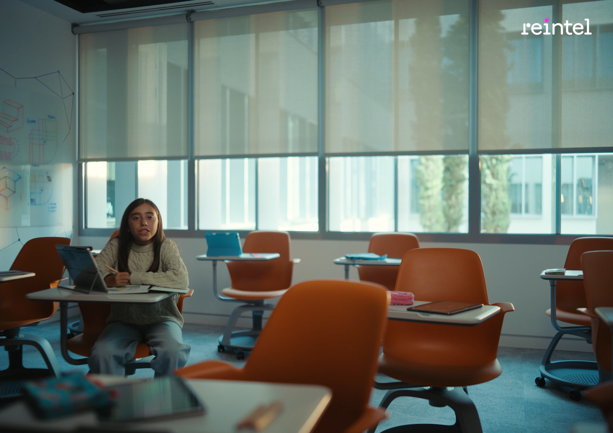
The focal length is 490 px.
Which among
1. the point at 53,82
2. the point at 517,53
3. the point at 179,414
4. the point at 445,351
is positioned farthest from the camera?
the point at 53,82

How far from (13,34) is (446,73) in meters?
4.42

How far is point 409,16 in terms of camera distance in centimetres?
484

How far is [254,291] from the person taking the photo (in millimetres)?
4500

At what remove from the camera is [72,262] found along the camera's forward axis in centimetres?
252

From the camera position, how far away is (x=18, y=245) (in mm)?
5016

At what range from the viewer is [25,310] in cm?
331

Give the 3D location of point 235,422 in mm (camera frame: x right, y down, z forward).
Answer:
(-142, 414, 971)

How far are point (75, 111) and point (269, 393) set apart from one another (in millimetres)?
5761

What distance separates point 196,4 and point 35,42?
181 cm

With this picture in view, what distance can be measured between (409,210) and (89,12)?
640 cm

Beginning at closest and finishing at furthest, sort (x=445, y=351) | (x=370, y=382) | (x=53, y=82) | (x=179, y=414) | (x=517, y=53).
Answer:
(x=179, y=414) → (x=370, y=382) → (x=445, y=351) → (x=517, y=53) → (x=53, y=82)

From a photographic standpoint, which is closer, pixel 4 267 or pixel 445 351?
pixel 445 351

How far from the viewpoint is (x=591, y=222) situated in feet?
14.7

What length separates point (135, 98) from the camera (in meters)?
5.77

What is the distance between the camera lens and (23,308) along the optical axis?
3.32m

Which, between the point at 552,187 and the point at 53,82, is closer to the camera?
the point at 552,187

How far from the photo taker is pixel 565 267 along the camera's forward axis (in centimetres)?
378

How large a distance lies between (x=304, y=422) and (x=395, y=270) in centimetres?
335

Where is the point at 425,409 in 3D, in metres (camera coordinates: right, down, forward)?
(0.74, 1.20, 3.02)

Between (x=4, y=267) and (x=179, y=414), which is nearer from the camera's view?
(x=179, y=414)

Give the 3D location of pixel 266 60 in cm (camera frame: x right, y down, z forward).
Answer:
(-44, -170, 530)

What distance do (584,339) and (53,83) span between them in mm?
6026
